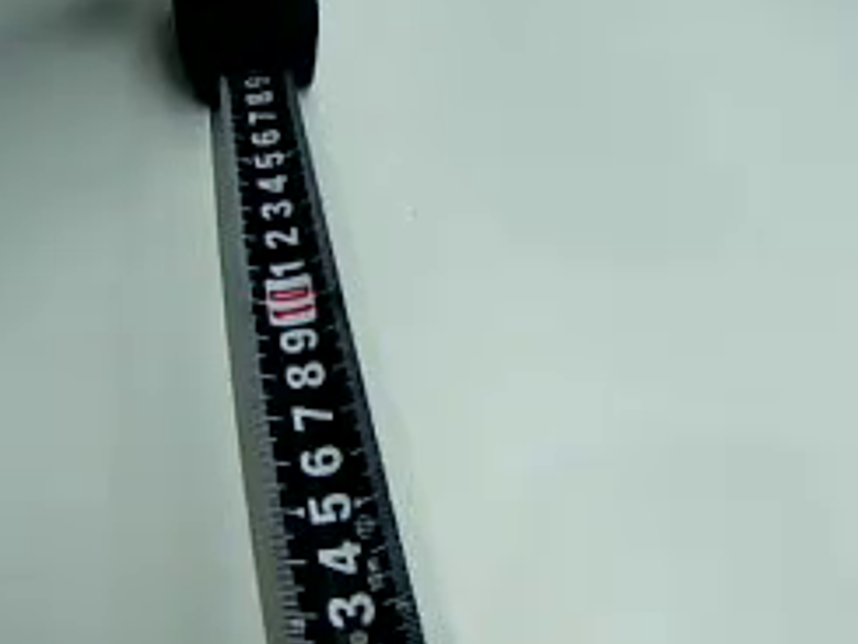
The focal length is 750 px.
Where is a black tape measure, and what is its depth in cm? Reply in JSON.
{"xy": [327, 544], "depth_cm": 13.6}
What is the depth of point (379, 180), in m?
0.202
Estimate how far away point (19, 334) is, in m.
0.174
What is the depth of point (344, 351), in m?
0.160
